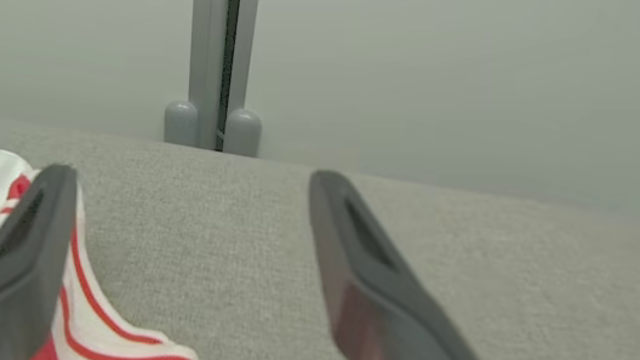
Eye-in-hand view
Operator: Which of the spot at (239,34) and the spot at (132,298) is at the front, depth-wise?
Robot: the spot at (132,298)
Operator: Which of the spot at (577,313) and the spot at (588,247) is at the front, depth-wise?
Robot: the spot at (577,313)
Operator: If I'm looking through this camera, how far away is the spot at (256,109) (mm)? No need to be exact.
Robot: 644 millimetres
